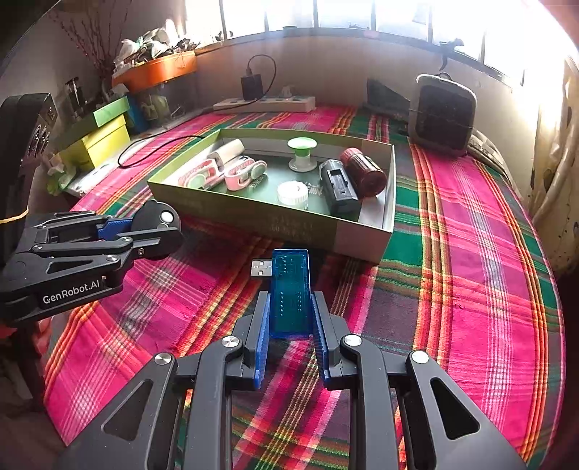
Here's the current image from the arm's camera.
Is the spot at pixel [114, 299] or is the spot at pixel [406, 199] the farther one from the camera? Return JSON.
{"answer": "spot at pixel [406, 199]"}
Is the spot at pixel [157, 351] or is the spot at pixel [213, 258] the farther one from the camera? Return JSON.
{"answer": "spot at pixel [213, 258]"}
Is the spot at pixel [355, 326] or is the spot at pixel [447, 167] the farther one from the camera? Return JSON.
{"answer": "spot at pixel [447, 167]"}
What's the range from the camera to the spot at pixel [245, 267] (inches)? Return JSON.
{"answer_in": 6.6}
how far is the spot at pixel [355, 326] from the spot at pixel [114, 299] in real life
Measure in inches. Return JSON.
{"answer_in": 7.8}
Could you work out the distance between the spot at pixel [245, 267] and the spot at pixel [213, 258] (inches)? Return JSON.
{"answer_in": 1.2}
Length of the straight line joining the spot at pixel [157, 351] and the spot at pixel [406, 199] (inches)? Return JSON.
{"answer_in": 10.5}
